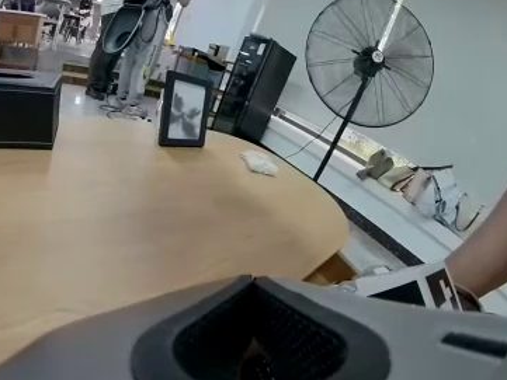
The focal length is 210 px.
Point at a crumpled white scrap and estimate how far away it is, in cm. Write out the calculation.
Pixel: (259, 163)
Edge pixels: (242, 158), (277, 169)
Size in the image = √((277 - 242)² + (169 - 158)²) = 37 px
Real size ≈ 8.7 cm
Depth = focal length · real size / size in the image = 210 · 8.7 / 37 = 49.4 cm
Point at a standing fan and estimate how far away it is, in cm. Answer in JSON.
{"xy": [370, 60], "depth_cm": 104.0}
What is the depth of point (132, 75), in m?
1.71
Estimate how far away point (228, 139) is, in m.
0.63
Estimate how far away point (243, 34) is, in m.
2.61
